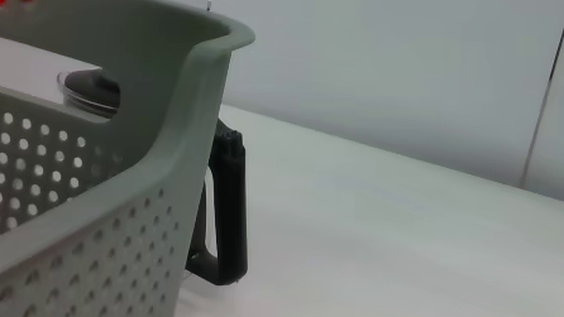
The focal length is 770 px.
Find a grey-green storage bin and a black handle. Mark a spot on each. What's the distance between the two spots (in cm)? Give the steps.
Grey-green storage bin: at (75, 205), depth ≈ 20.8 cm
Black handle: at (221, 270), depth ≈ 43.9 cm
Offset in the image plane ≈ 7.5 cm
Depth offset = 43.9 - 20.8 = 23.1 cm
Straight-line distance = sqrt(offset in the image plane^2 + depth offset^2) = sqrt(7.5^2 + 23.1^2) = 24.3 cm
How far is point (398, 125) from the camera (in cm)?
83.6
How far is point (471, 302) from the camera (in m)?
0.531
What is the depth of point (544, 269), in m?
0.609
